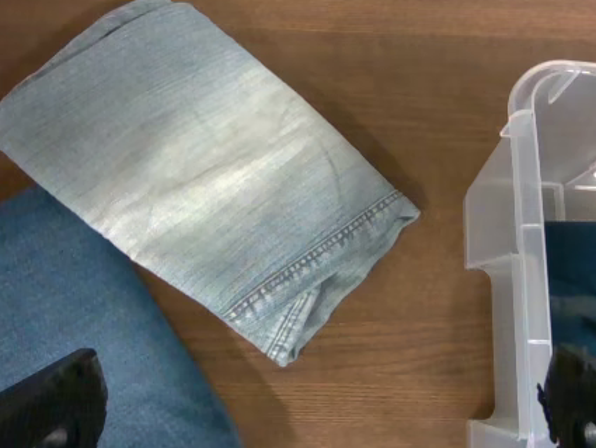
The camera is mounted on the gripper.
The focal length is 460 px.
Relative to the camera, the blue garment at (24, 292) sits at a depth of 26.9 centimetres.
In the left-right direction, the blue garment at (24, 292) is displaced from the claw by 18.2 centimetres to the left.
Straight-line range from the fingertips to the light garment at (154, 127): 25.2 centimetres.
